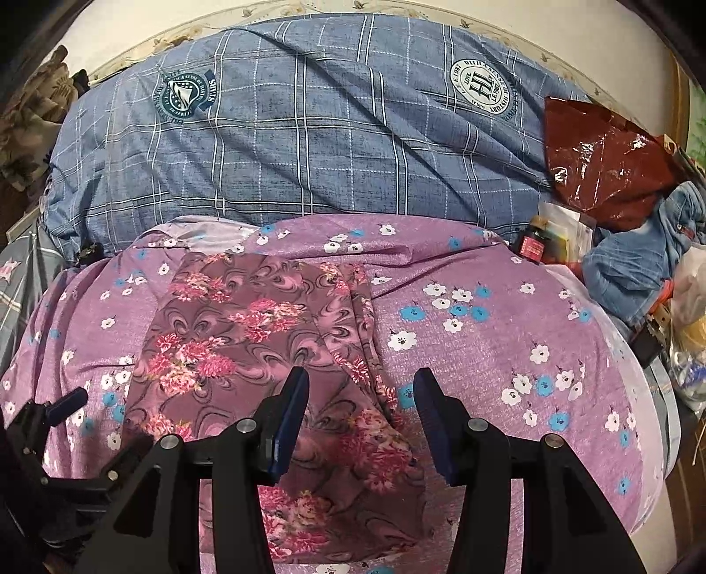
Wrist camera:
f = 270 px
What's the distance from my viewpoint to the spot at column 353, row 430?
0.148 m
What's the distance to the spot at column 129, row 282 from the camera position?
0.307 m
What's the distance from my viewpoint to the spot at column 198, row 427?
0.139 m
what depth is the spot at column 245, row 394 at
0.162 m
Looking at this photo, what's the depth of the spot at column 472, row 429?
0.072 m
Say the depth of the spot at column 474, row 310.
0.283 m
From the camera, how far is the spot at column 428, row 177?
0.391 m
